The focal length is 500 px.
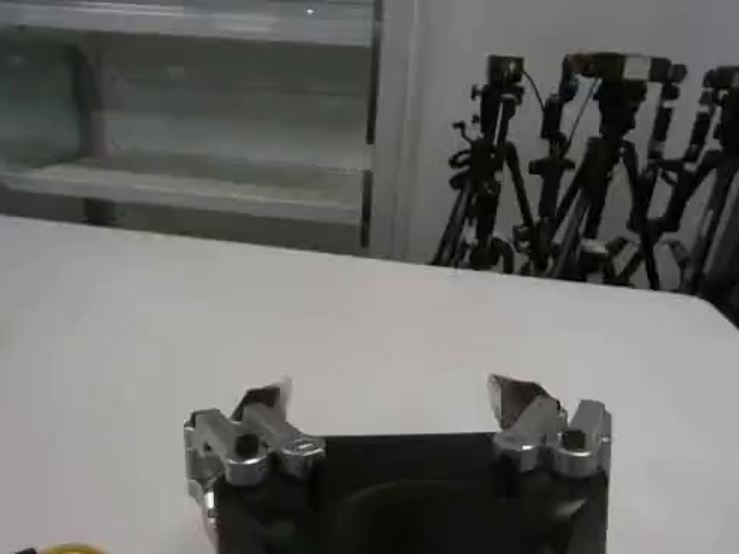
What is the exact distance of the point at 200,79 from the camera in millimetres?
1423

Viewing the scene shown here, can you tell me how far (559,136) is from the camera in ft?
3.591

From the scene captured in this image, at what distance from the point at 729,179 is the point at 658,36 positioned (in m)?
0.546

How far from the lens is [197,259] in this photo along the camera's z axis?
2.015ft

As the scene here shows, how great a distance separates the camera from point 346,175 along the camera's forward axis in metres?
1.384

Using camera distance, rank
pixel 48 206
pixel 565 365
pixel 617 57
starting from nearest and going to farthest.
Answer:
pixel 565 365
pixel 617 57
pixel 48 206

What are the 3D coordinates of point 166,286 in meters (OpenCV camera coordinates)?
(-0.218, 0.011, 0.539)

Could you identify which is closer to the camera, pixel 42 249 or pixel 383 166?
pixel 42 249

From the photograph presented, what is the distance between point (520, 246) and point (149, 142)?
1123 millimetres

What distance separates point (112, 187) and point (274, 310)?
887mm

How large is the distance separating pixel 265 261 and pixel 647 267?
39.77 inches

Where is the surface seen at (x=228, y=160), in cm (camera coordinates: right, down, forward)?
(-41.0, -33.7, 146.0)

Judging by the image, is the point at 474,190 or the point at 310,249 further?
the point at 310,249

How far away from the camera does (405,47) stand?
1.323 m

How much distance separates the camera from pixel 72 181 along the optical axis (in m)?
1.204

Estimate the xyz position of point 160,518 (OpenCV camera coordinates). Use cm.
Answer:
(-11.3, 13.1, 26.9)

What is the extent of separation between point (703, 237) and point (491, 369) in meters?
0.910

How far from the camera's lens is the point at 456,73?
1449mm

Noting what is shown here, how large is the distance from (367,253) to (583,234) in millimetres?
548

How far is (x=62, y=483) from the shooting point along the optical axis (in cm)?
28.8

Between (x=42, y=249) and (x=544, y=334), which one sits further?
(x=42, y=249)

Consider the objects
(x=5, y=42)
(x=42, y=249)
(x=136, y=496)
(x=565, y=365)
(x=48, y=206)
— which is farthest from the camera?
(x=48, y=206)

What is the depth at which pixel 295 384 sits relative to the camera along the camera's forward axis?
0.390 metres
